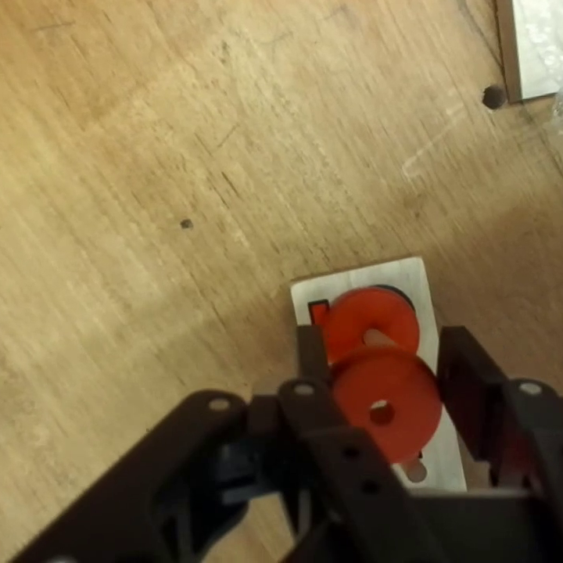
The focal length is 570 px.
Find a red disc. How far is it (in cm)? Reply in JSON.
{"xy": [387, 399], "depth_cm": 15.9}
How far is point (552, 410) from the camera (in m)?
0.117
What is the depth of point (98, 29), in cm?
22.3
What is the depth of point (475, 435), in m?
0.140
